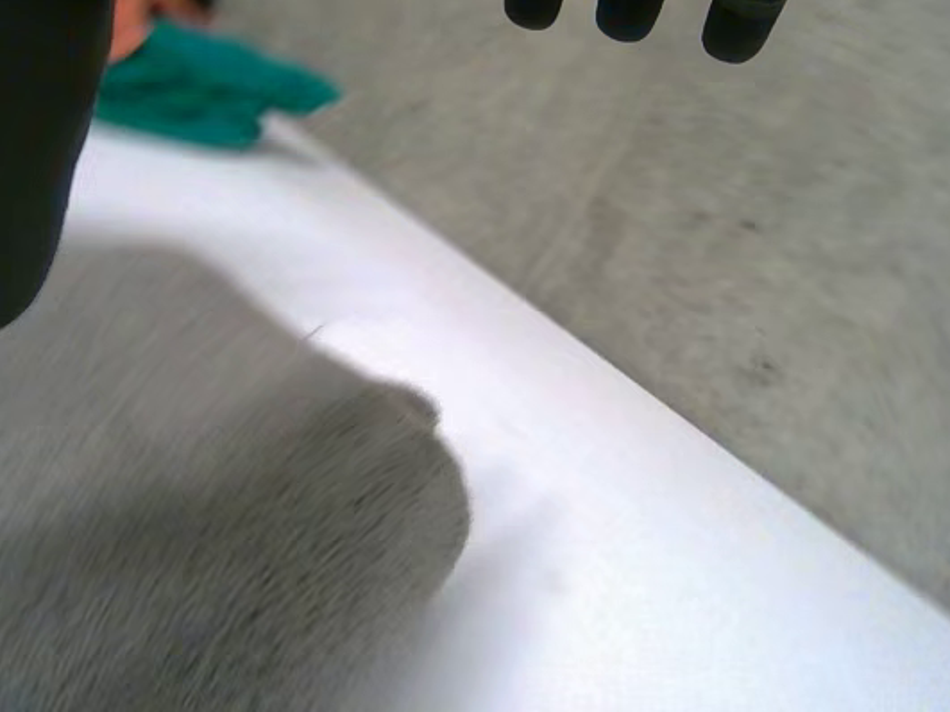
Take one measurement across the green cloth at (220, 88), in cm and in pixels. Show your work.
Real span ≈ 9.2 cm
Opposite edges: (205, 146), (233, 40)
Span in pixels = sqrt((233 - 205)^2 + (146 - 40)^2) = 110 px
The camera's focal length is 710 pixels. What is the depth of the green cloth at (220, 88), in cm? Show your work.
Distance from the camera = focal length * real span / span in pixels = 710 * 9.2 / 110 = 59.4 cm
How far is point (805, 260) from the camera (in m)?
0.562
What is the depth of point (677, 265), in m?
0.616
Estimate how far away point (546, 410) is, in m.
0.472
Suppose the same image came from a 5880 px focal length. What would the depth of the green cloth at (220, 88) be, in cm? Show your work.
Distance from the camera = focal length * real span / span in pixels = 5880 * 9.2 / 110 = 491.8 cm
